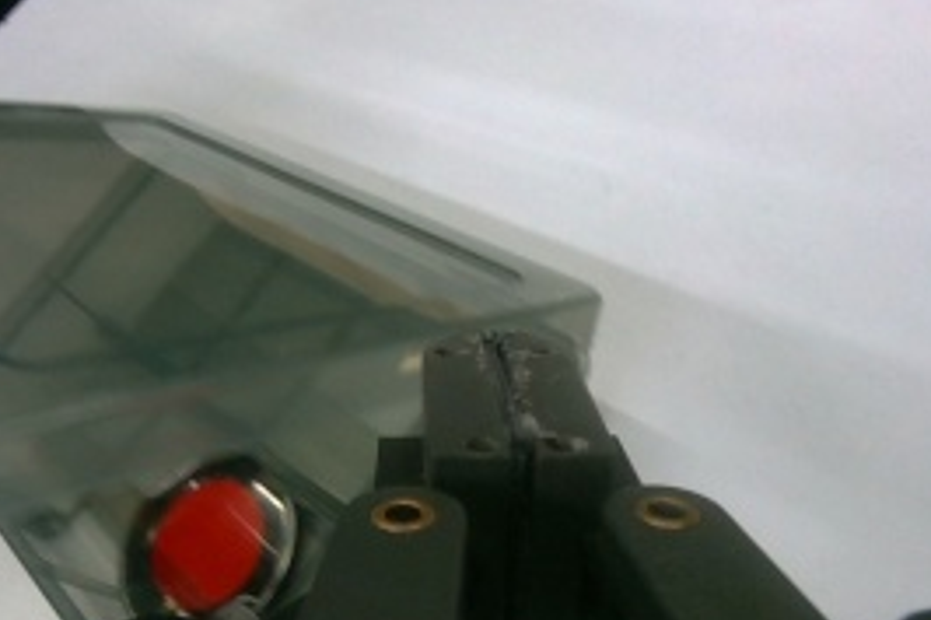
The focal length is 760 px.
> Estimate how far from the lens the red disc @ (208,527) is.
Measured from the camera, the red disc @ (208,527) is 23.0 cm away.
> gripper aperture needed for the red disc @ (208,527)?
The true width of the red disc @ (208,527) is 3.8 cm.
